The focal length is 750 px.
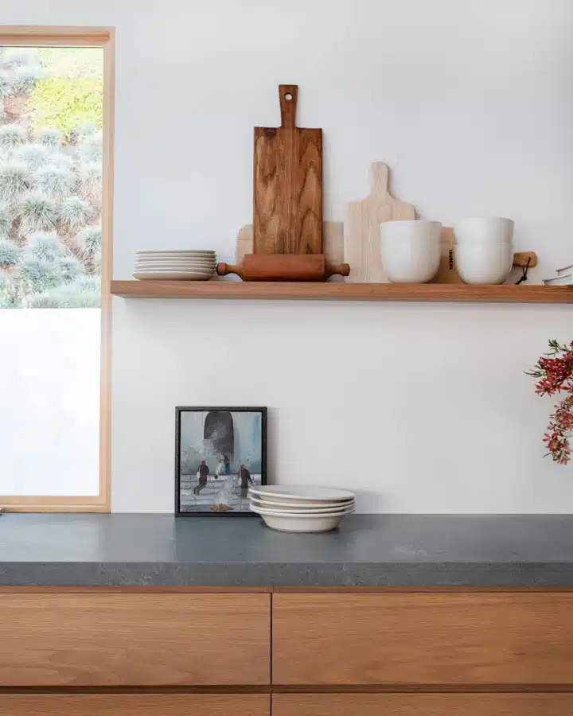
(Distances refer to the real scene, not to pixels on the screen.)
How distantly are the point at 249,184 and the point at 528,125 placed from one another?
0.84 metres

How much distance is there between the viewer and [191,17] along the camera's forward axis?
2.17 m

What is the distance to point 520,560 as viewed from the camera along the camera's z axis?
1.62 metres

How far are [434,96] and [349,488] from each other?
117 centimetres

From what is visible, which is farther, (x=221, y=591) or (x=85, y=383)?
(x=85, y=383)

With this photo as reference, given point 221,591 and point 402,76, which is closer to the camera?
point 221,591

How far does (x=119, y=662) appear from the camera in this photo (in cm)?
158

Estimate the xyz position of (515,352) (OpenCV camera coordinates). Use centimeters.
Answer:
(67, -2, 219)

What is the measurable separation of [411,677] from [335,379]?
86 centimetres

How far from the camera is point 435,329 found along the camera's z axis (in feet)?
7.15

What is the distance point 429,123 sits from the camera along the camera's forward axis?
2.19 m

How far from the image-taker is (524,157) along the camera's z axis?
7.20ft

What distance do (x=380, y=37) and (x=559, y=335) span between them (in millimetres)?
1015

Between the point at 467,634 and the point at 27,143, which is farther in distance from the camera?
the point at 27,143

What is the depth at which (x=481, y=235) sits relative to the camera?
2.01 m

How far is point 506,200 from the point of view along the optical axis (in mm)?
2191

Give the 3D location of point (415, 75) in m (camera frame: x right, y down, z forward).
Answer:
(0.38, -0.83, 2.19)

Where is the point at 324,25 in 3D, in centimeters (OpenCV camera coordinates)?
(11, -97, 218)

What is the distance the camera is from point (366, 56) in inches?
86.0

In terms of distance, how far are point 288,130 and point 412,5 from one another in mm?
525

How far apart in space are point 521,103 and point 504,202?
30 cm
